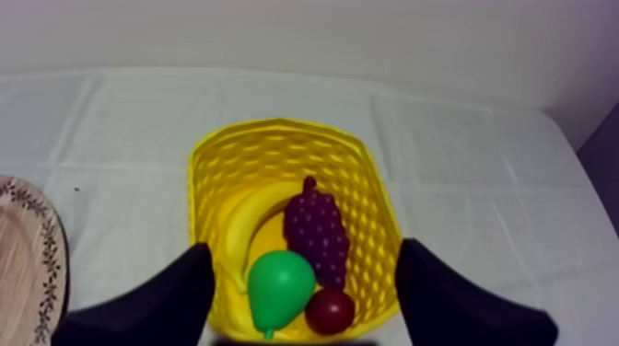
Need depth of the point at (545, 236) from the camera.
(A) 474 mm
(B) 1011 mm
A
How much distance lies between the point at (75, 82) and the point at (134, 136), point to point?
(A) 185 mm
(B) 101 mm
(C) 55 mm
A
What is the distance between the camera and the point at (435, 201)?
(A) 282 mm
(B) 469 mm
B
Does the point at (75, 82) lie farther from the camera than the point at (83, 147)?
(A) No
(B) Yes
B
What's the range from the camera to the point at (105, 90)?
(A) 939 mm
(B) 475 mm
B
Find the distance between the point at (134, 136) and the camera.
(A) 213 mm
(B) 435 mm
B
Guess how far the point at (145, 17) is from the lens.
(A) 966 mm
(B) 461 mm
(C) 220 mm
B
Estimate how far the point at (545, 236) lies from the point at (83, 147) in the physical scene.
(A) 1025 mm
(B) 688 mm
B
